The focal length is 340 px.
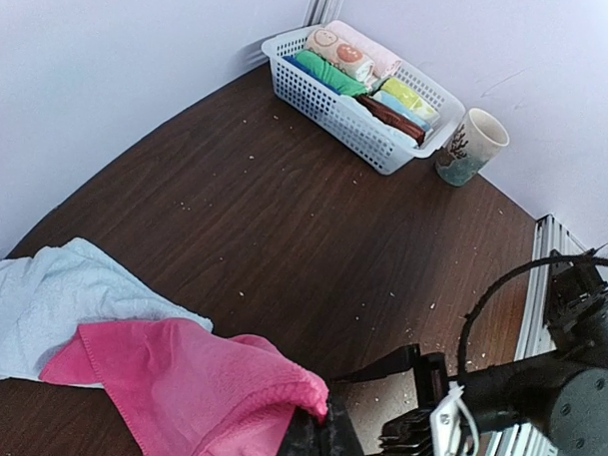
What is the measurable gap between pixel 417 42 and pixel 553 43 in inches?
11.12

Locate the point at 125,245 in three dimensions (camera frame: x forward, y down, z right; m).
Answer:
(0.392, 0.022, -0.231)

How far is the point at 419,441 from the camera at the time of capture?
147mm

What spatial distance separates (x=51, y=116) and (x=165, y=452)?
0.380 metres

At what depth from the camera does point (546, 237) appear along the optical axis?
0.622m

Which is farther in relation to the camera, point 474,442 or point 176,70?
point 176,70

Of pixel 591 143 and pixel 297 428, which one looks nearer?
pixel 297 428

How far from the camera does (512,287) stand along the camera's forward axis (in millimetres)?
517

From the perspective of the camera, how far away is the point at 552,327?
224 mm

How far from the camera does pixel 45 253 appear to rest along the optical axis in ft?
1.018

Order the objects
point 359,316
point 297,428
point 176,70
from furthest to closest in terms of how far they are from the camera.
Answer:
point 176,70, point 359,316, point 297,428

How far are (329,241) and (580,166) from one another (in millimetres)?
590

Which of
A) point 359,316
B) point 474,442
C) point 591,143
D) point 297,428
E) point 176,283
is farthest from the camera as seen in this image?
point 591,143

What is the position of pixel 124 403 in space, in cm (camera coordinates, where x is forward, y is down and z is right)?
(26.9, 17.2, -18.0)

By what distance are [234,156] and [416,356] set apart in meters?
0.396

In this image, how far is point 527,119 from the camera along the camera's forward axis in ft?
1.869

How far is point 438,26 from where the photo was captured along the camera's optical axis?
557mm

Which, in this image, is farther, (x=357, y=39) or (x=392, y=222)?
(x=357, y=39)

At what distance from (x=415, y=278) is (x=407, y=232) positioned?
0.079m

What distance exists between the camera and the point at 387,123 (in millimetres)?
541

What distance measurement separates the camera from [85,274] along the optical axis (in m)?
0.319

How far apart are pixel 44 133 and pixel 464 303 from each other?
63.0cm

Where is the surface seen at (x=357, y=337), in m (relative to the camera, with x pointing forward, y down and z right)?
(0.406, 0.139, 0.068)
